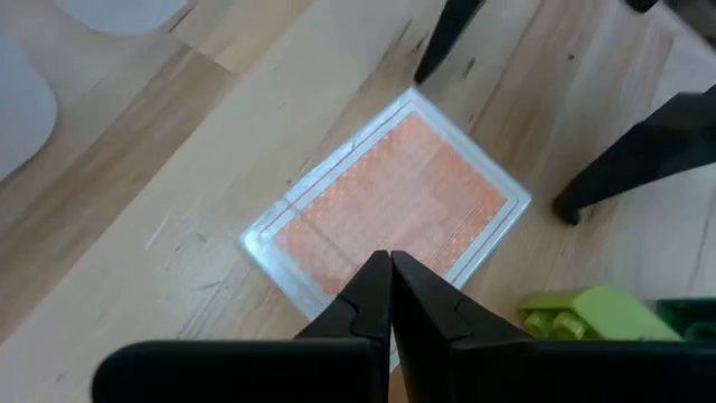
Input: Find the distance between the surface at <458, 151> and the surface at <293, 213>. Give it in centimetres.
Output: Roughly 7.8 centimetres
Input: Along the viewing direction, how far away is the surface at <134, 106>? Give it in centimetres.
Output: Roughly 14.5 centimetres
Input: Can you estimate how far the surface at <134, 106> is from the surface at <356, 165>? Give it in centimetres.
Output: Roughly 9.3 centimetres
